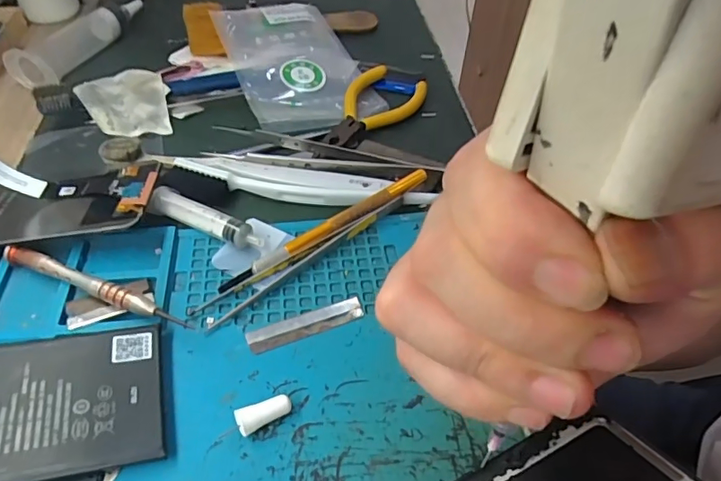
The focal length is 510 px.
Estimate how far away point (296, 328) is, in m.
0.241
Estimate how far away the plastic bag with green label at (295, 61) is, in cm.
39.6
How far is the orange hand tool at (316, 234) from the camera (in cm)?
27.6
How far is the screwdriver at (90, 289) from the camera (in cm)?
24.8
